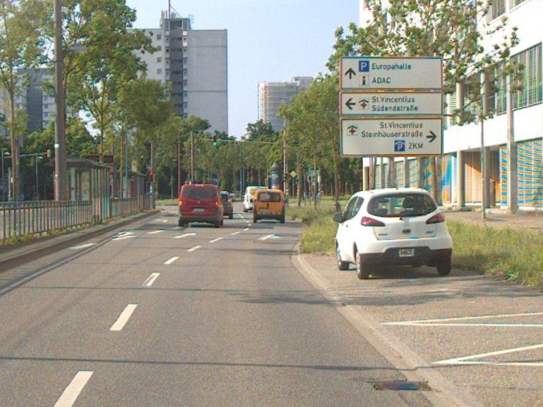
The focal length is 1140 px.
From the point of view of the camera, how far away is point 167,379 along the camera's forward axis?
375 inches

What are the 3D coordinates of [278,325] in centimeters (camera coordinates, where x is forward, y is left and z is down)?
(1377, -8, 140)

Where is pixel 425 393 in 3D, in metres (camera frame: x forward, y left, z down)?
(9.22, -1.23, 1.45)

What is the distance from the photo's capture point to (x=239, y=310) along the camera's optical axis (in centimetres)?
1509

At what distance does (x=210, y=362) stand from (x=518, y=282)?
848 cm

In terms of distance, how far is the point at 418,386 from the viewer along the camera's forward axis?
32.1ft

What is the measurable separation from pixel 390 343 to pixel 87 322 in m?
3.57

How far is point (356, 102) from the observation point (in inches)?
1196

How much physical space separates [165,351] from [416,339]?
9.42ft

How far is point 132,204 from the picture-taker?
69232 mm

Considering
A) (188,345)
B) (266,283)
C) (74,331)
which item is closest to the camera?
(188,345)

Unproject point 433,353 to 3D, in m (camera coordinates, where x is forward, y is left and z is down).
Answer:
(11.29, -1.58, 1.40)

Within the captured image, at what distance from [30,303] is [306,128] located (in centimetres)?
5457

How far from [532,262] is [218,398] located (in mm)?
10993

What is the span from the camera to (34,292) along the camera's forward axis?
1705 centimetres

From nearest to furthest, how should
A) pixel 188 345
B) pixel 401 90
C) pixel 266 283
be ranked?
pixel 188 345, pixel 266 283, pixel 401 90

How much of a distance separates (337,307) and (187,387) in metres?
6.92

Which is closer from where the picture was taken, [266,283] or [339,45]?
[266,283]

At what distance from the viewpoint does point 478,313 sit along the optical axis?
1424 centimetres

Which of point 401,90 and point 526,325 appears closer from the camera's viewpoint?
point 526,325

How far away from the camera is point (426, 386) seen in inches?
384

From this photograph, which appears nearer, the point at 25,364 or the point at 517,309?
the point at 25,364

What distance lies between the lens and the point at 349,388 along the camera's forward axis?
30.9ft
